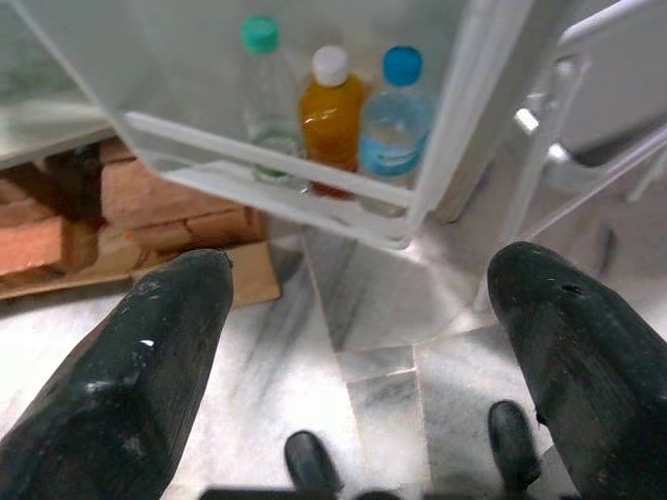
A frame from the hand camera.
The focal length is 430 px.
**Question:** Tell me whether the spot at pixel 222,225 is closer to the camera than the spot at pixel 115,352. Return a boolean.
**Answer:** false

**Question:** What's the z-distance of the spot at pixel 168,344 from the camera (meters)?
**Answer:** 0.064 m

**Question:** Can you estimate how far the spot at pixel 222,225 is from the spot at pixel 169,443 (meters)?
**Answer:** 0.658 m

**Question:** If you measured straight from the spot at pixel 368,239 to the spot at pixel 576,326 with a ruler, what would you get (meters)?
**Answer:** 0.403 m

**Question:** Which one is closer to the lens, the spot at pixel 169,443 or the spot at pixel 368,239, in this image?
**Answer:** the spot at pixel 169,443

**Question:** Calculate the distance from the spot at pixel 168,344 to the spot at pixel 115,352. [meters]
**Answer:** 0.007 m

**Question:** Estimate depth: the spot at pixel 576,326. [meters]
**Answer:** 0.068 m

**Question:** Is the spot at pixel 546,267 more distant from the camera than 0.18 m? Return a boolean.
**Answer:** false

